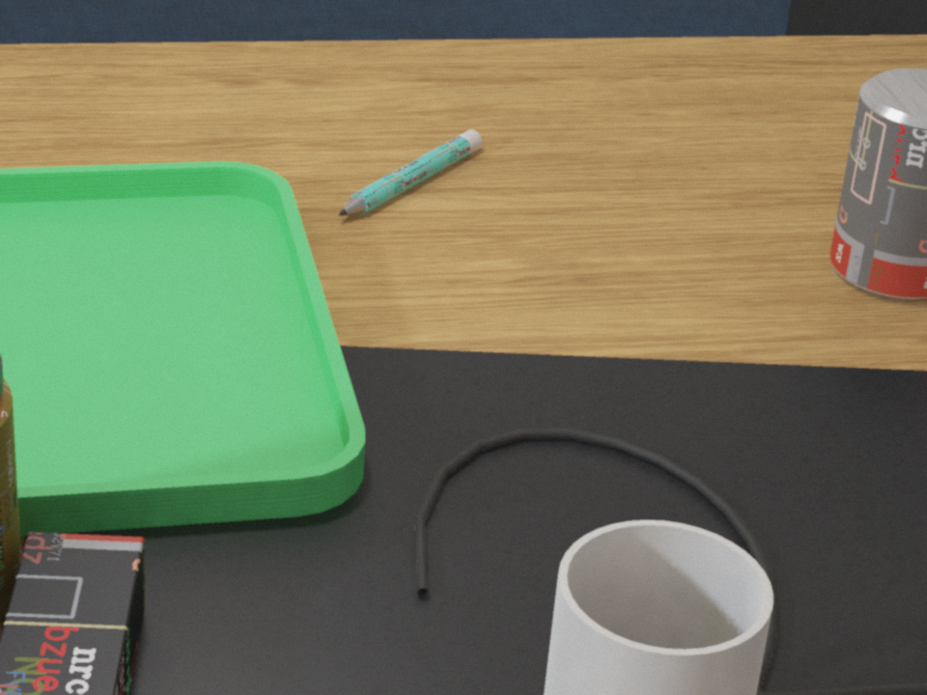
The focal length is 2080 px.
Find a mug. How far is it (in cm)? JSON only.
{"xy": [659, 608], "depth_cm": 79.1}
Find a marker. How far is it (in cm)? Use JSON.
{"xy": [412, 174], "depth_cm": 121.2}
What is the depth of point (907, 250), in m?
1.126
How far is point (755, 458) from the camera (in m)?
1.003
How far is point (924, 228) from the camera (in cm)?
111.8
